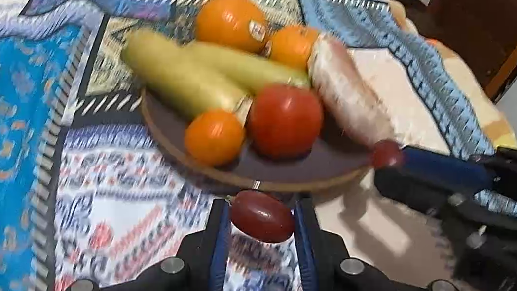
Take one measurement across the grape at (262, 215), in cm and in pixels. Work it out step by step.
Physical size ≈ 1.9 cm
Opposite edges: (252, 237), (273, 195)
Size in the image = √((273 − 252)² + (237 − 195)²) = 47 px
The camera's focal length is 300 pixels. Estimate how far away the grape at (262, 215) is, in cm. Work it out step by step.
Distance = focal length × physical size / size in the image = 300 × 1.9 / 47 = 12.1 cm
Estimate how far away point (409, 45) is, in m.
0.357
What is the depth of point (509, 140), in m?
0.304
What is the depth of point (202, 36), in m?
0.245
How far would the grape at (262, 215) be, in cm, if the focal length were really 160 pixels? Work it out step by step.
Distance = focal length × physical size / size in the image = 160 × 1.9 / 47 = 6.5 cm
